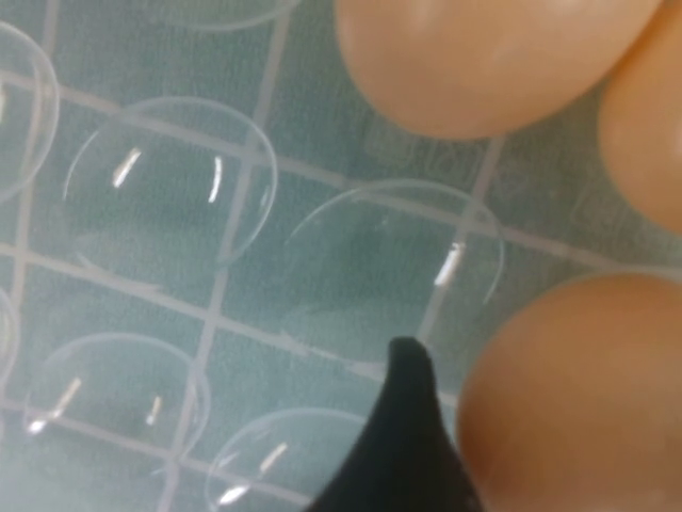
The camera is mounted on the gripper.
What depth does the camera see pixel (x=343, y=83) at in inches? 5 inches.
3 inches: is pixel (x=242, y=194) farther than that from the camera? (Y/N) Y.
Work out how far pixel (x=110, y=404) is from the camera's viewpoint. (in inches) 6 inches.
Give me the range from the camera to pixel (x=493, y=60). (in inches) 4 inches.
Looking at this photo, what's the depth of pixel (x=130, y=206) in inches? 6 inches.
